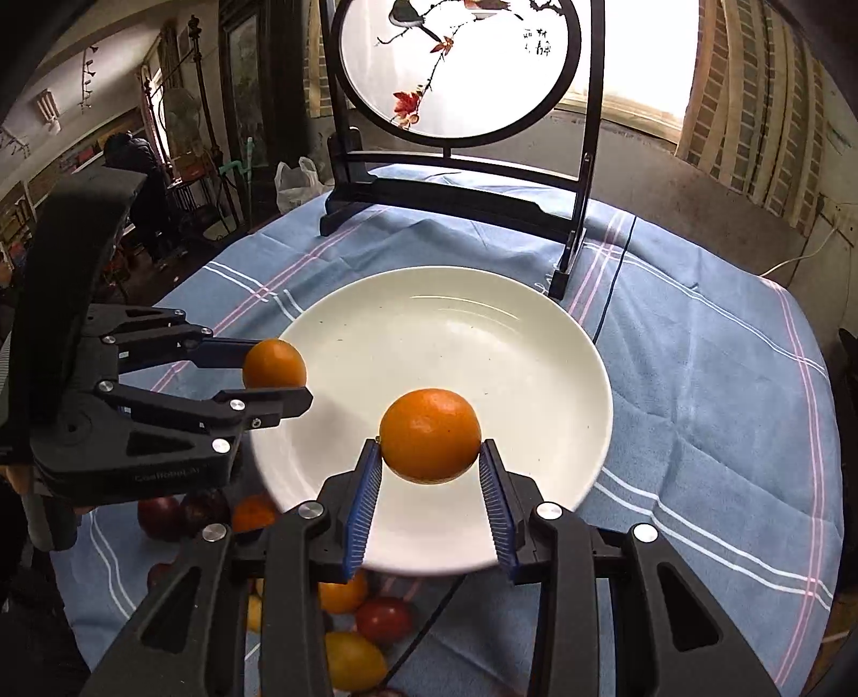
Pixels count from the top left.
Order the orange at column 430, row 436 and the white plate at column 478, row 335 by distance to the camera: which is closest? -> orange
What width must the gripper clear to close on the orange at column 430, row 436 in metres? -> 0.037
